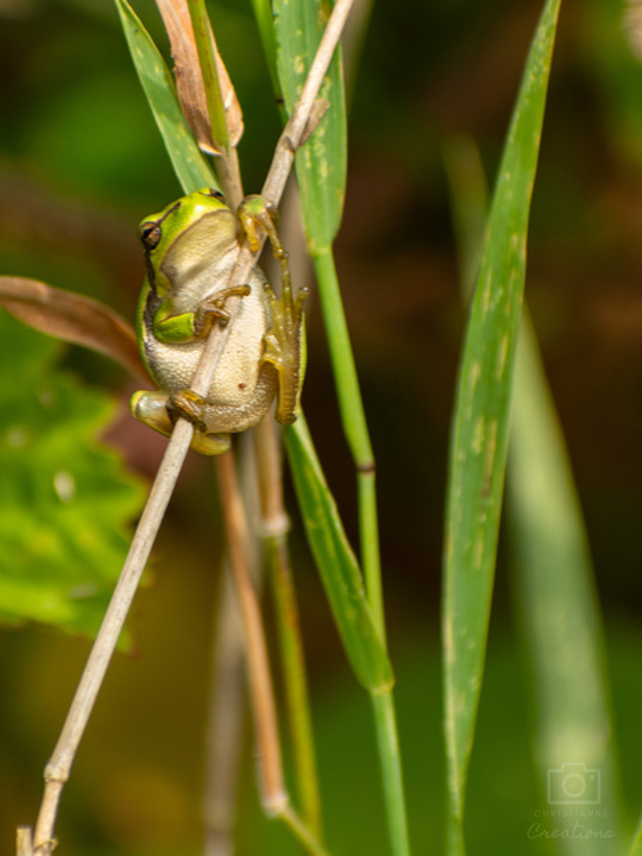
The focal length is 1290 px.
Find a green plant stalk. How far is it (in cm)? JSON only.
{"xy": [352, 428], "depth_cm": 19.1}
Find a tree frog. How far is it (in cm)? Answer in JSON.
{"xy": [201, 306], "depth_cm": 18.2}
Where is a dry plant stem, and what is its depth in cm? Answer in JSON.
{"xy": [253, 641], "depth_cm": 21.8}
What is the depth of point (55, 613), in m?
0.236
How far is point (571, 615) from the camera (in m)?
0.227
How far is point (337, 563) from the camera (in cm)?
18.7
